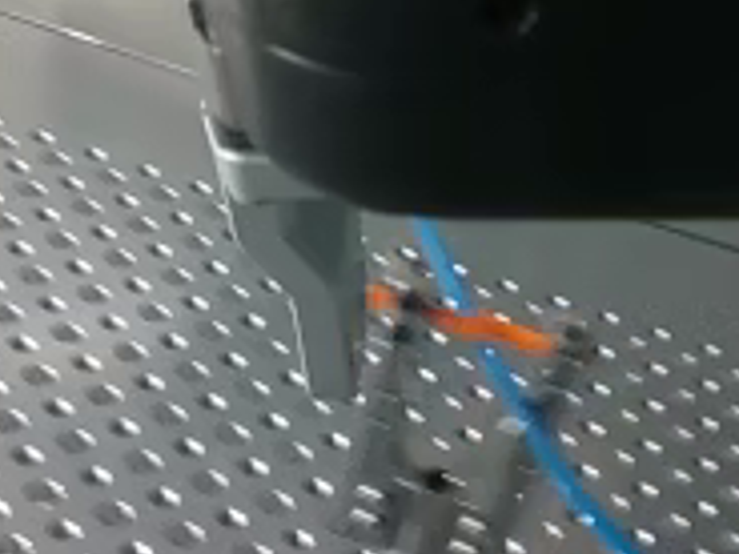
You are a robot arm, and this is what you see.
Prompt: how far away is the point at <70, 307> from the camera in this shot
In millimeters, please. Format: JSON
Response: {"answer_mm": 405}

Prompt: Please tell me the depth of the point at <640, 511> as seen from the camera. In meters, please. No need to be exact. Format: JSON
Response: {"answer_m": 0.38}

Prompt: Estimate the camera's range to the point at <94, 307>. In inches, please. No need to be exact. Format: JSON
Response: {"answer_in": 16}

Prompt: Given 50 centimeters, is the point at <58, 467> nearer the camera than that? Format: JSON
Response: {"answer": true}

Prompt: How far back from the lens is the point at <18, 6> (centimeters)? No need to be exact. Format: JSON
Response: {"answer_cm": 53}

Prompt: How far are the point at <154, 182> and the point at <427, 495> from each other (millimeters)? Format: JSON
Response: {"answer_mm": 272}

